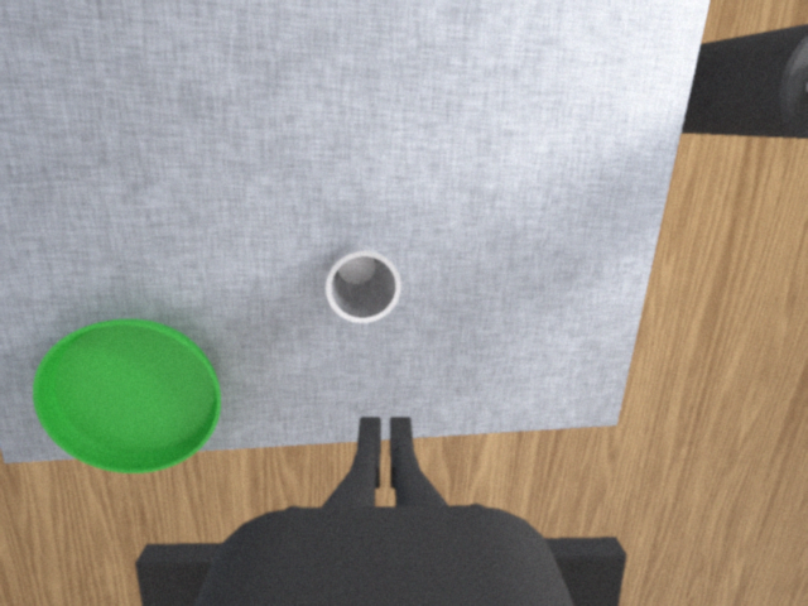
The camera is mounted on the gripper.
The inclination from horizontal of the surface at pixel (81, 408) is 0°.
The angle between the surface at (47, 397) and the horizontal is 74°.
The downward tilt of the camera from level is 68°.
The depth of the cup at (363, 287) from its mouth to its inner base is 2.2 inches.
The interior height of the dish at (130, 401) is 0.7 inches.
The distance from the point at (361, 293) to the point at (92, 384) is 8.7 inches.
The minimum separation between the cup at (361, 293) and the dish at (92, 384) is 4.4 inches.
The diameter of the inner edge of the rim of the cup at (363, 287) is 1.8 inches.
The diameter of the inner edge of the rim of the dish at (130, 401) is 5.0 inches.
